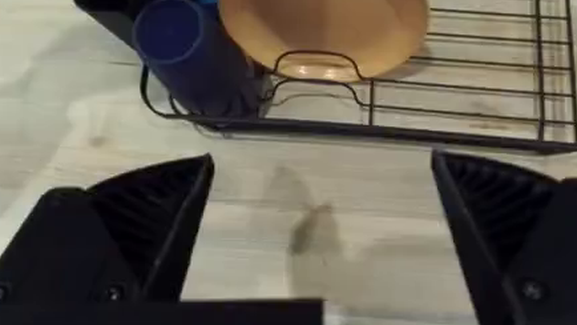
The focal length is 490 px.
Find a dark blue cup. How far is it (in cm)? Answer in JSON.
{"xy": [190, 52], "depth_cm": 33.1}
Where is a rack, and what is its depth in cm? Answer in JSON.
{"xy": [505, 87], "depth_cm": 47.9}
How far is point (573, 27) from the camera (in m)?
0.495
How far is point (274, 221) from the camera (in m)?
0.453
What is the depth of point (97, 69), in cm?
50.4
